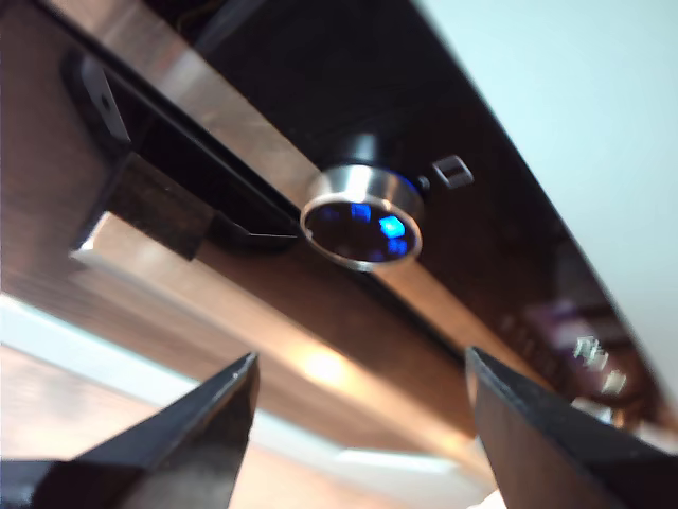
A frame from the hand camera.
How far does the camera sit from the surface at (564, 487), in centimetres?
approx. 8.3 cm

How far does the camera sit from the surface at (246, 387), in centimetres?
approx. 11.8 cm

How far does the camera sit from the surface at (589, 429), in centimetres?
approx. 8.7 cm

How far does the camera sit from the surface at (613, 460), in centimetres?
approx. 7.5 cm

